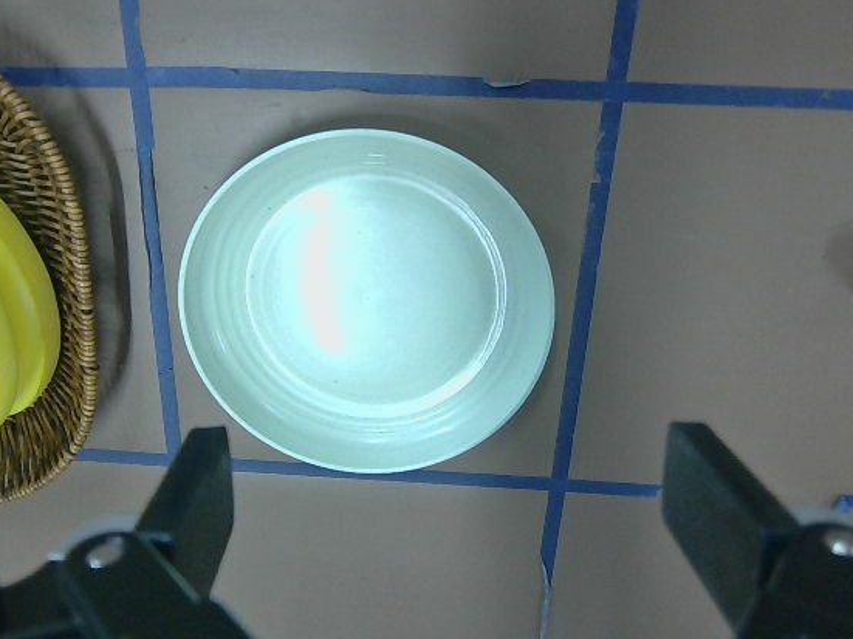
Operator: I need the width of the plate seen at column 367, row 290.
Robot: Somewhere near 19.6 cm.
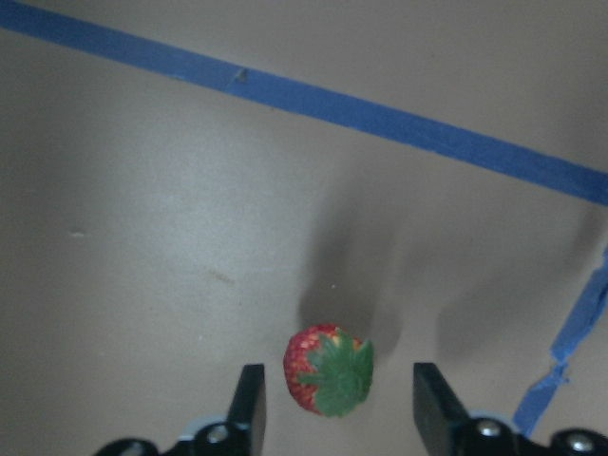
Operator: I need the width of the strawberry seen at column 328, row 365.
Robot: Somewhere near 3.0 cm.
